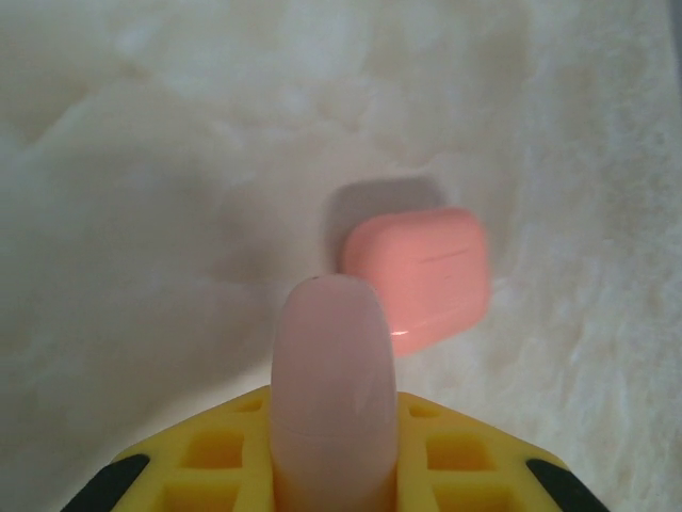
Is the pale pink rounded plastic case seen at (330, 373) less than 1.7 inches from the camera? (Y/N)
N
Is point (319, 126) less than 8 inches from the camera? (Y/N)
Y
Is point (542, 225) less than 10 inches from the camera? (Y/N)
Y
